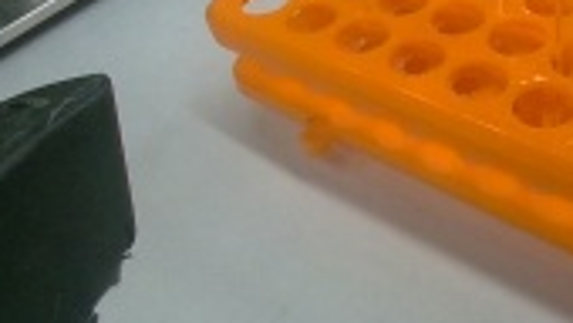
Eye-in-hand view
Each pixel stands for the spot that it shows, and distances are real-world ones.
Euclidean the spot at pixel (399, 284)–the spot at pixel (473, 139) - 54 mm.
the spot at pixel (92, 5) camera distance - 376 mm.
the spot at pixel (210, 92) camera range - 311 mm.
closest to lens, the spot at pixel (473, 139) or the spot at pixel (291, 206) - The spot at pixel (473, 139).
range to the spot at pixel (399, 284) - 226 mm.
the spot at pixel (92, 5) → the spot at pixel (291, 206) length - 177 mm.
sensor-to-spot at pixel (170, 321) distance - 240 mm.
